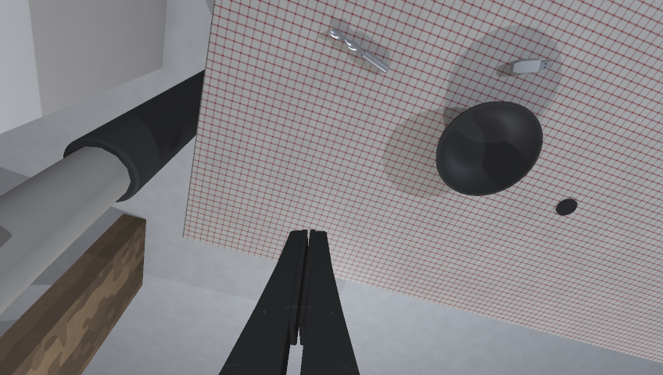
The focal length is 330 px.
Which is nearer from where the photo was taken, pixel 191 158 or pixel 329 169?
pixel 329 169

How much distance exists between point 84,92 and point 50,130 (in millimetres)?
637

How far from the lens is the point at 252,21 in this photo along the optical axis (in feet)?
1.090

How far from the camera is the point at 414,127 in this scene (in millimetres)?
385

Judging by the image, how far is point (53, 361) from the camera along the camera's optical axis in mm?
972

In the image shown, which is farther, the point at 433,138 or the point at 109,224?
the point at 109,224

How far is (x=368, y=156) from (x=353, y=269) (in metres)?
0.191

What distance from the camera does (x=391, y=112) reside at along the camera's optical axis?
1.235 feet

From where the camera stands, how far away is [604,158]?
39.8cm

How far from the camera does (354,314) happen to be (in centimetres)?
162.7

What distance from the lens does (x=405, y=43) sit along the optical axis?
0.339 m

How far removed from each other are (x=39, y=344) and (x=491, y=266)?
1132 mm

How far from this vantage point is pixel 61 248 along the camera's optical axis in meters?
0.306

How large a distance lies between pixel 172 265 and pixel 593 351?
7.142 ft

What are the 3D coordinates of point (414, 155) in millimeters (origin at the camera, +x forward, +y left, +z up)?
(402, -102, 40)

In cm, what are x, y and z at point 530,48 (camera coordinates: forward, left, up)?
(33.8, -20.5, 14.4)

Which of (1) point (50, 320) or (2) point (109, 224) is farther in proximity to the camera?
(2) point (109, 224)
